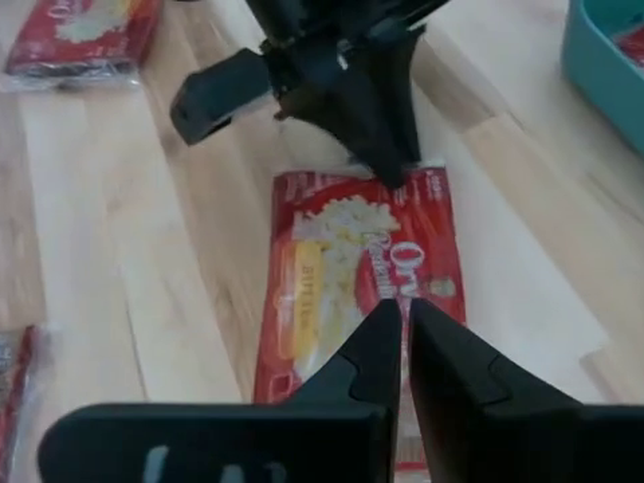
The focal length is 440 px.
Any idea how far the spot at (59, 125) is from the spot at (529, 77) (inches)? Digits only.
13.0

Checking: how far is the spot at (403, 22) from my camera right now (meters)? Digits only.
0.219

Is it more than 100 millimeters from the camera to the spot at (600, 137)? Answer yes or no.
yes

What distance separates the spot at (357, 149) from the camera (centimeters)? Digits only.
24.0

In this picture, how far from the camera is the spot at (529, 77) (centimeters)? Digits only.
27.8

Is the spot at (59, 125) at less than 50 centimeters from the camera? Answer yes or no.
yes

